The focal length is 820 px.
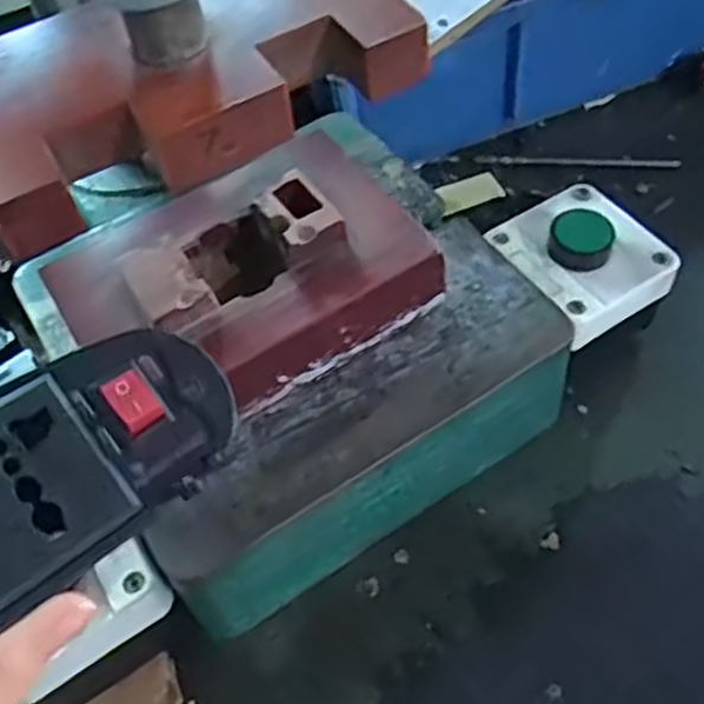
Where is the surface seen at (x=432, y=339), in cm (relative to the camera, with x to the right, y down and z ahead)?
(3.4, -0.5, 34.8)

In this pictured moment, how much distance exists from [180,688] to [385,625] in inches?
3.43

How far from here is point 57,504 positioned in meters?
0.197

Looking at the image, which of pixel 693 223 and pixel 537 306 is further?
pixel 693 223

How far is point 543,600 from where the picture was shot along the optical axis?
34.8 cm

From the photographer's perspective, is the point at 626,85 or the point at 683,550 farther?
the point at 626,85

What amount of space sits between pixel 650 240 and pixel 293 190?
0.167 meters

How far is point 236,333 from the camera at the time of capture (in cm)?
31.3

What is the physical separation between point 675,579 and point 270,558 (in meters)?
0.167

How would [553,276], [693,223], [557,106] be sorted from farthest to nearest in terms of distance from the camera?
[557,106] > [693,223] > [553,276]

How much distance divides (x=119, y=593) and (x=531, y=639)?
16.5 centimetres

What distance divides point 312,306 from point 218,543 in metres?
0.096

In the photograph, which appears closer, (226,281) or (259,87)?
(259,87)

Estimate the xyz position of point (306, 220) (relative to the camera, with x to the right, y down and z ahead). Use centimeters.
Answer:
(-1.8, -5.2, 32.5)

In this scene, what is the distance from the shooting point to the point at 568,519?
0.365 m

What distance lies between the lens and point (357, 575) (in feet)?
1.188

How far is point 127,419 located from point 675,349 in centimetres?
29.9

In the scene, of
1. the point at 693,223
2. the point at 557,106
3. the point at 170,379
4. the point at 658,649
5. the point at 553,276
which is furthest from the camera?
the point at 557,106

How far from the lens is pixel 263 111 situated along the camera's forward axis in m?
0.241

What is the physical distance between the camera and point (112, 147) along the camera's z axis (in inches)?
9.72

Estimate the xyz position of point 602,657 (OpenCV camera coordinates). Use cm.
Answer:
(10.0, 12.2, 33.4)

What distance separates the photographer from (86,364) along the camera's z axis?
21.4 cm

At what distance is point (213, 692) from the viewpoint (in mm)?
336
